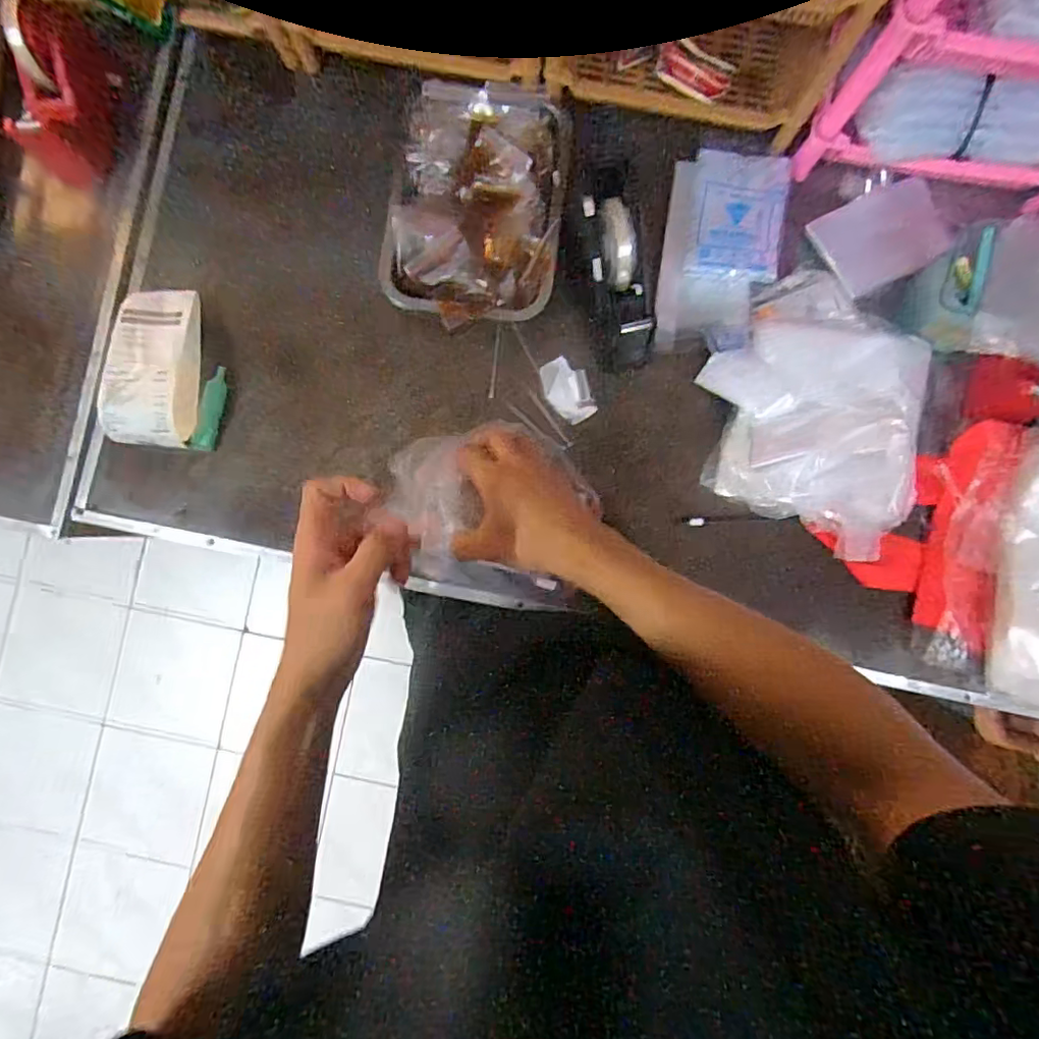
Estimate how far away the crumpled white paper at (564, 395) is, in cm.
66.7
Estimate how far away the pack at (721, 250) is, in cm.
66.6
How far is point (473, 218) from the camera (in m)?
0.643
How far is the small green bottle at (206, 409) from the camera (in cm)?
67.4
